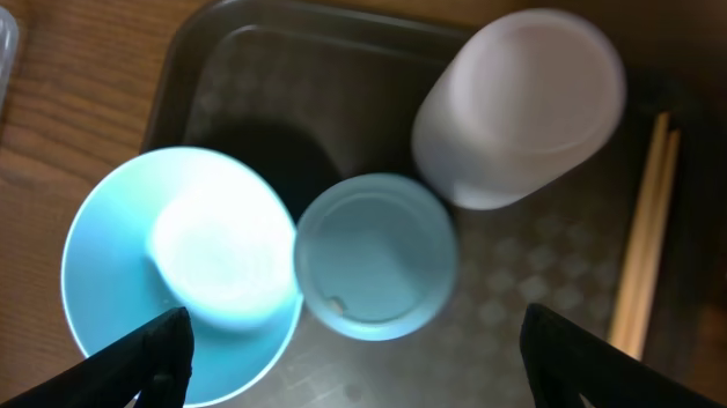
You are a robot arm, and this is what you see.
Seen from the camera, which is farther off, the spot at pixel (468,175) or the spot at pixel (220,45)?
=> The spot at pixel (220,45)
I need to know if the spot at pixel (283,37) is closer than 21 inches to the camera. Reply YES or NO.
=> YES
quick q: the spot at pixel (224,97) under 6.7 inches from the cam? Reply YES or NO.
=> NO
